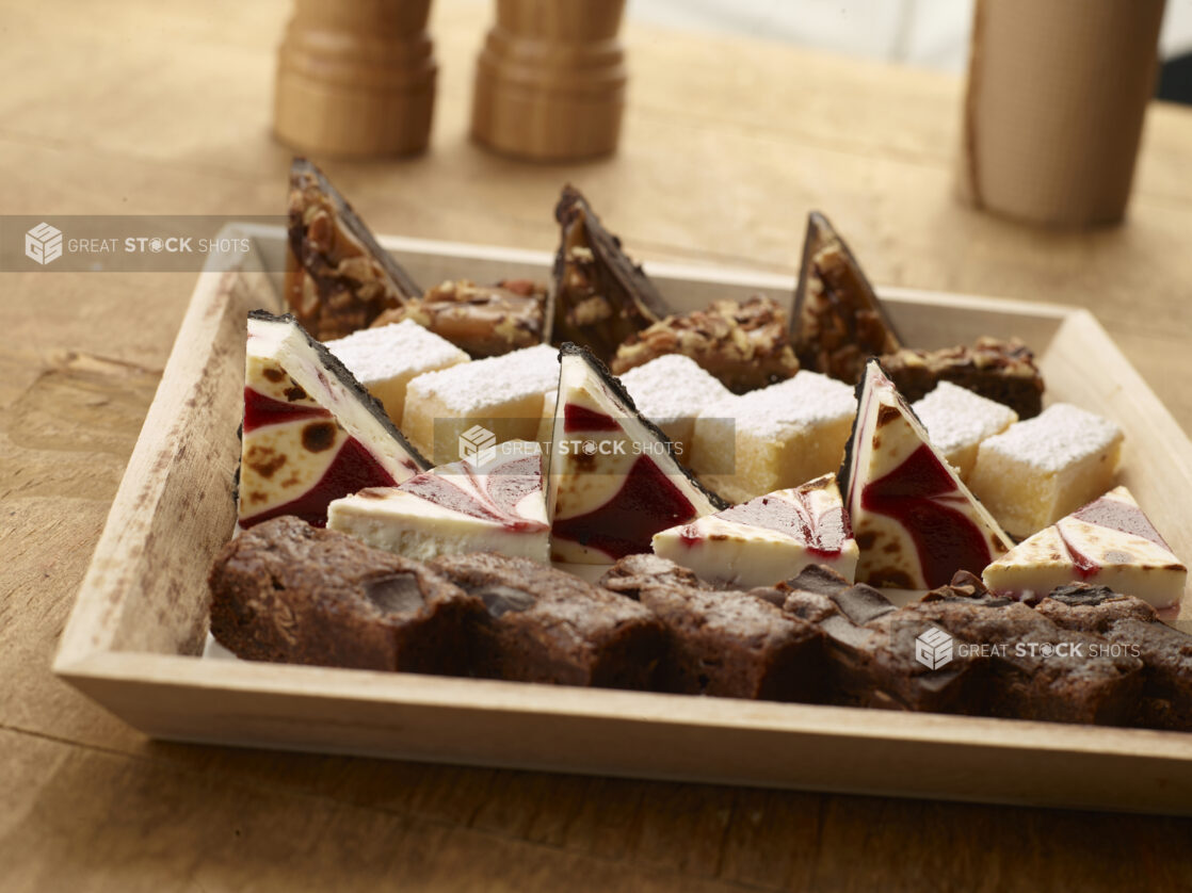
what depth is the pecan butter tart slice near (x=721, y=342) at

54.6 centimetres

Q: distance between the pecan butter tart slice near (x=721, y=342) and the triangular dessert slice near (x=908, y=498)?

8.8 centimetres

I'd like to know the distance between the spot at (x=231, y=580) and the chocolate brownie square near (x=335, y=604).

2.8 centimetres

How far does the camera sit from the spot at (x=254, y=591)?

42.4 centimetres

